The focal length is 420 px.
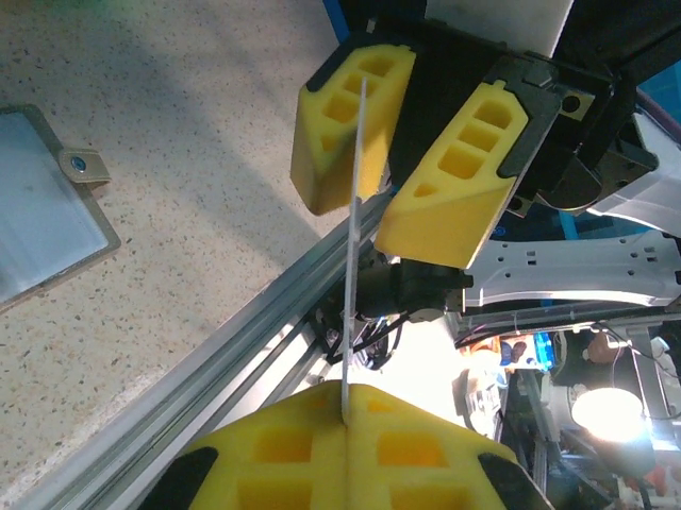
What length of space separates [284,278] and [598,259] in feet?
1.028

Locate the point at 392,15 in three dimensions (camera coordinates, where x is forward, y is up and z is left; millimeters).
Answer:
(154, 89, -19)

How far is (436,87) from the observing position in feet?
0.522

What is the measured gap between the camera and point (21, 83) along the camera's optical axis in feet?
0.857

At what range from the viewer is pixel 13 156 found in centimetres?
24.3

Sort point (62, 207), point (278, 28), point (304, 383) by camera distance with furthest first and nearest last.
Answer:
point (278, 28), point (304, 383), point (62, 207)

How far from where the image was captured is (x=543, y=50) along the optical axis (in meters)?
0.148

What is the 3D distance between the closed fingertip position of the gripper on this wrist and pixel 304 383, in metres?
0.349

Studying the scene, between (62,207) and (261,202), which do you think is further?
(261,202)

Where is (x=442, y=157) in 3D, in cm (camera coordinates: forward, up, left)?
(11.8, 2.8, -2.9)

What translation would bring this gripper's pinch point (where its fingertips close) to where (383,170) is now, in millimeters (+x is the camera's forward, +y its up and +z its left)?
(70, 67, -16)

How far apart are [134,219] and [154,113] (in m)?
0.096

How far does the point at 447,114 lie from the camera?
162mm

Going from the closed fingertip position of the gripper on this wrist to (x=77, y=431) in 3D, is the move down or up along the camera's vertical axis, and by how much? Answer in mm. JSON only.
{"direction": "down", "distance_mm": 74}

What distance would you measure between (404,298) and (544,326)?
0.388 meters

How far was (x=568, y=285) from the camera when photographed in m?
0.406

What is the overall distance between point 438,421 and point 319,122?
0.089 metres

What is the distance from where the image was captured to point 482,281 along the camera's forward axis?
422 millimetres

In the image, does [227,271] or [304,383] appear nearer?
[227,271]

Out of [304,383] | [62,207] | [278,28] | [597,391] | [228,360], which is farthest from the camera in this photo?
[597,391]

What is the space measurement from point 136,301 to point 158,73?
0.196 meters

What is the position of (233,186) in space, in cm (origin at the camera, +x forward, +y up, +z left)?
(39.7, 6.5, 10.3)

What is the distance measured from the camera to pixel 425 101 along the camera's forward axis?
16.4 centimetres

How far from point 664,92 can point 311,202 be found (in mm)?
587

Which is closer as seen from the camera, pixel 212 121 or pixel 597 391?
pixel 212 121

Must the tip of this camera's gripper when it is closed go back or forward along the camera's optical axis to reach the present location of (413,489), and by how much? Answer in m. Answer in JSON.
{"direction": "back", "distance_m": 0.035}

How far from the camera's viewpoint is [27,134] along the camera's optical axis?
0.253m
